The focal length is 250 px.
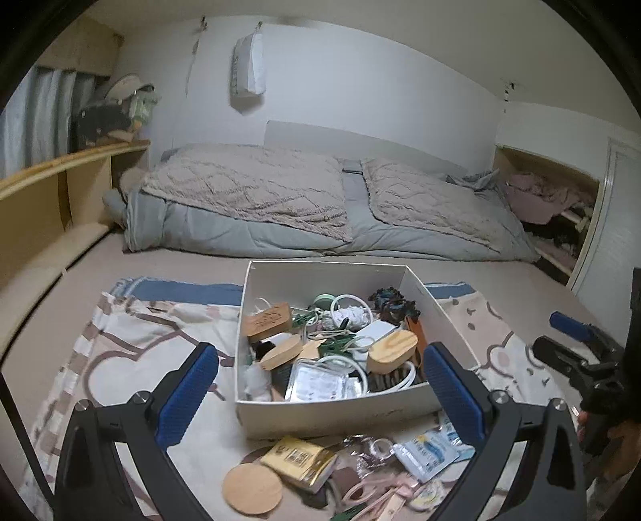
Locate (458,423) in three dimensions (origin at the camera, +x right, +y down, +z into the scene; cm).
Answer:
(5.1, 5.4, 6.7)

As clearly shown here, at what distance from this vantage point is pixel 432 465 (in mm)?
207

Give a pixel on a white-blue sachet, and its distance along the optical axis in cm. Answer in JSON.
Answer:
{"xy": [429, 453], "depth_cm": 22.7}

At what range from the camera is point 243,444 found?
24.8cm

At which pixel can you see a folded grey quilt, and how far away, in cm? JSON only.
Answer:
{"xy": [248, 237], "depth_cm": 69.1}

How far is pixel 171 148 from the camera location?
0.87m

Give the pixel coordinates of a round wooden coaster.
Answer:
(252, 487)

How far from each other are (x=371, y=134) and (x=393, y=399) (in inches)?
45.28

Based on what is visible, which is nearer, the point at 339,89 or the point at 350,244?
the point at 350,244

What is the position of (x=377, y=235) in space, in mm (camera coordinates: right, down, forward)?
(202, -135, 821)

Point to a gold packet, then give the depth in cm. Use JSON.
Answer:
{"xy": [299, 461], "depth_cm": 21.1}

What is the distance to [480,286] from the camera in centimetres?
71.9

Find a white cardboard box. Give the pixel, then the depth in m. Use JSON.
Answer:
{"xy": [333, 419], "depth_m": 0.243}

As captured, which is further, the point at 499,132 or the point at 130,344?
the point at 499,132

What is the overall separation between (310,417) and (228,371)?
0.562 ft

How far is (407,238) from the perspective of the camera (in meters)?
0.84

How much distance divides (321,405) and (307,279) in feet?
0.86

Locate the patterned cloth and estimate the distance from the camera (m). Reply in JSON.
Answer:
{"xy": [132, 353], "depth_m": 0.308}

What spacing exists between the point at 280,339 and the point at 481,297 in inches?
22.30

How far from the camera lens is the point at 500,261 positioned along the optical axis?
0.95 m

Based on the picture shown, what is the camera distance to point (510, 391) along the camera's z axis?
0.33m

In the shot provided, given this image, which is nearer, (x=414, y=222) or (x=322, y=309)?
(x=322, y=309)

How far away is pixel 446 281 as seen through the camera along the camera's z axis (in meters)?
0.72
